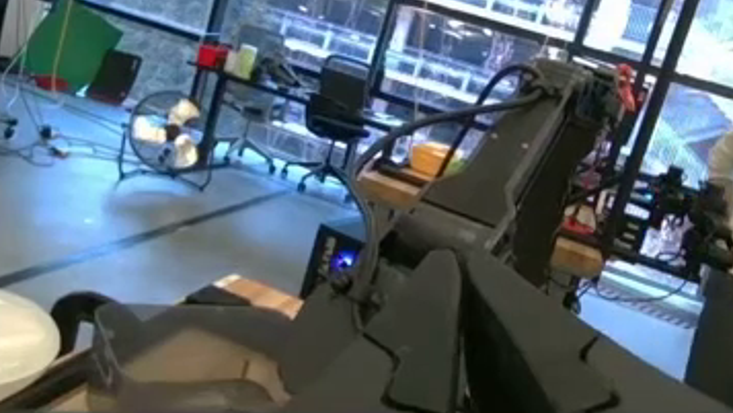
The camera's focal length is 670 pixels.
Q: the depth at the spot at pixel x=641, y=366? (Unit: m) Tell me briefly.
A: Approximately 0.07m.
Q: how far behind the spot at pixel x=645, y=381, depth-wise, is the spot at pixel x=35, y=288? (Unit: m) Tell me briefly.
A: The gap is 2.52m.
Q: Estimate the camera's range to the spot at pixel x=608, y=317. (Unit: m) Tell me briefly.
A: Looks like 3.83m.
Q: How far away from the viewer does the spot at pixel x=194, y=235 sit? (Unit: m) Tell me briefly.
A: The camera is 3.60m from the spot at pixel x=194, y=235.
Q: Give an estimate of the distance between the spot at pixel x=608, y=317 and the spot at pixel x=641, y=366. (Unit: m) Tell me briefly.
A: 4.05m
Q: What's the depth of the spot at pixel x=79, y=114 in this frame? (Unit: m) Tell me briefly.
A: Around 5.13m.
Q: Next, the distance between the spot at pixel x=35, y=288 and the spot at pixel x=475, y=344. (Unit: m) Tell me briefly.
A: roughly 2.81m
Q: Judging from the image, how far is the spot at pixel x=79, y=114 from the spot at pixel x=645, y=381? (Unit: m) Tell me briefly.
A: Around 5.58m, point to point.
